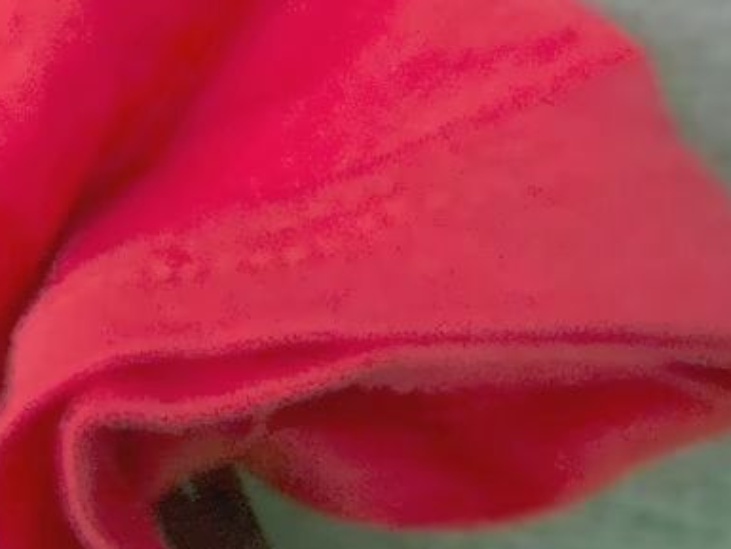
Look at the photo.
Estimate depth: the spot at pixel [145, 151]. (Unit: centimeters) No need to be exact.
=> 9
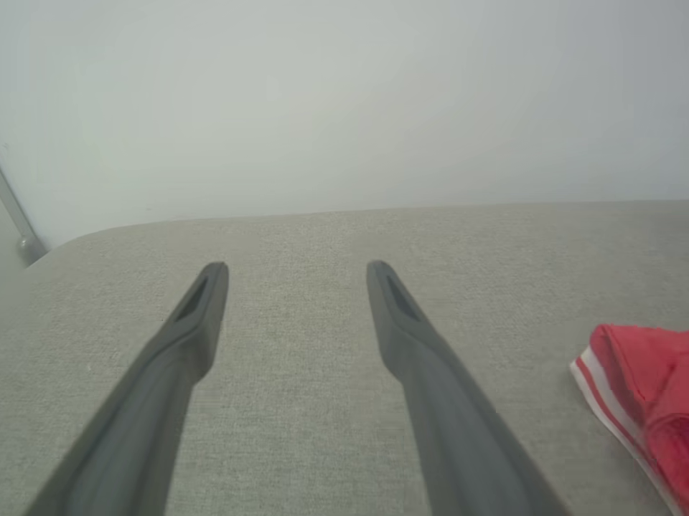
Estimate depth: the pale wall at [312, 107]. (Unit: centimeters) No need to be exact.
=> 57
